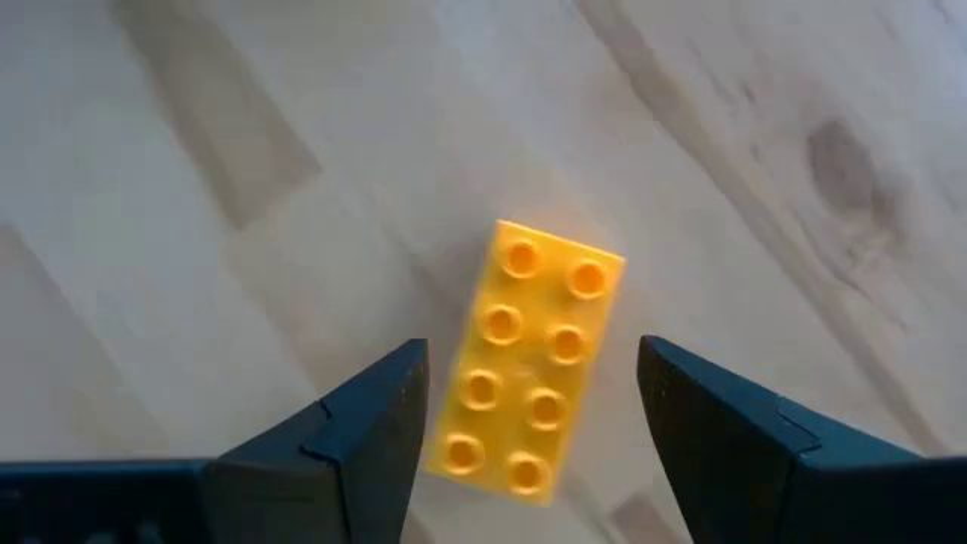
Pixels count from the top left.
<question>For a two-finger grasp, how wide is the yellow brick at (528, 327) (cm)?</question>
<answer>Around 3.0 cm, I'd say.</answer>
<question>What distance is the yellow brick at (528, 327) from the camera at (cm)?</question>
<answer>Close to 11.3 cm.</answer>
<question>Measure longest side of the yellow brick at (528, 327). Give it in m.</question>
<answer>Maybe 0.060 m.</answer>
